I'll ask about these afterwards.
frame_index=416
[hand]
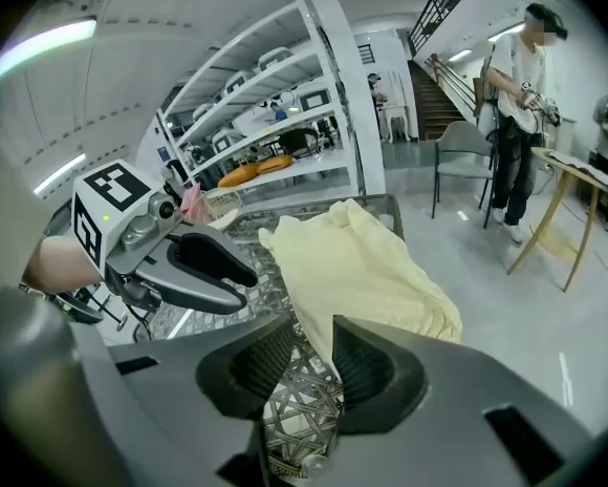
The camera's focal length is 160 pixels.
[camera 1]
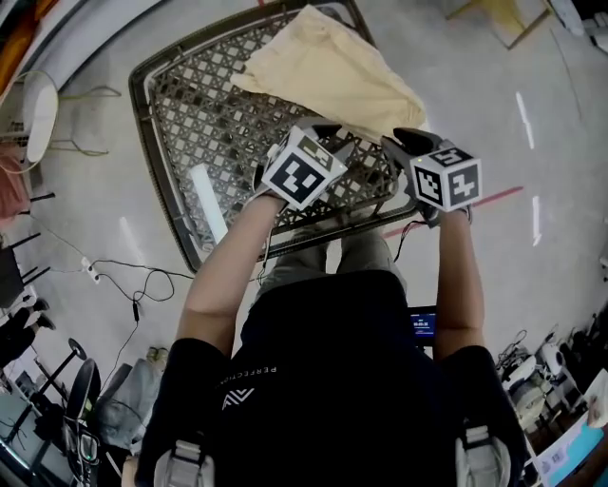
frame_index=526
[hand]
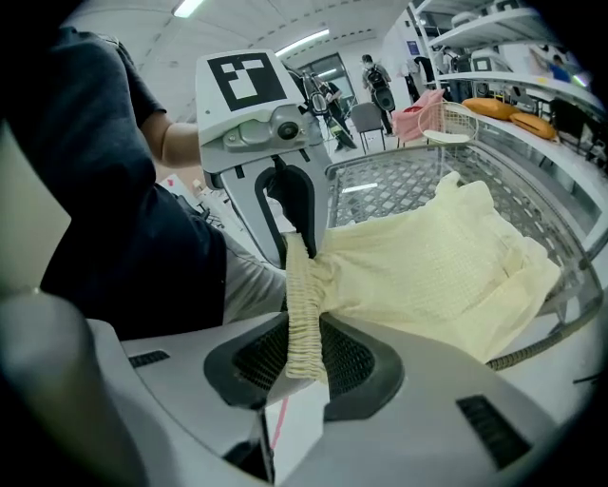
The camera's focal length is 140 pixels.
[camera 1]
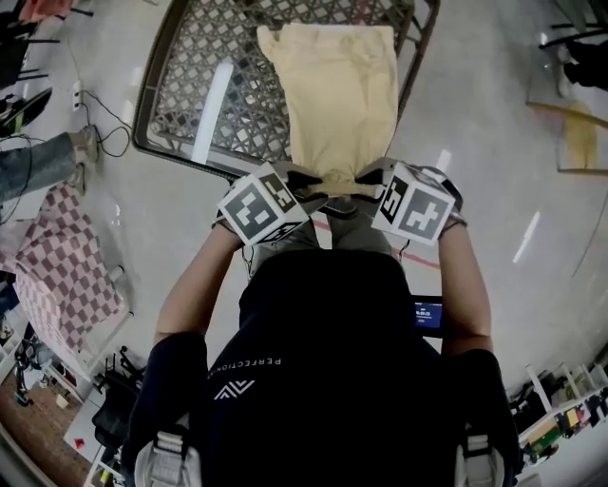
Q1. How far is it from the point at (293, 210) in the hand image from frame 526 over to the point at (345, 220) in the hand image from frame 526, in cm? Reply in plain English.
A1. Measured in 3D, the distance from the point at (293, 210) in the hand image from frame 526 to the point at (345, 220) in the hand image from frame 526 is 19.4 cm.

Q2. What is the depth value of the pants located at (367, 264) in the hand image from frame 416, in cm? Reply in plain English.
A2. Relative to the camera, the pants located at (367, 264) in the hand image from frame 416 sits at a depth of 23.8 cm.

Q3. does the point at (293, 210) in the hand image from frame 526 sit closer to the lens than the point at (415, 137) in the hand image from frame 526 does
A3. Yes

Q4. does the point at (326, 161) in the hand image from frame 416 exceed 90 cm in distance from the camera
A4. Yes

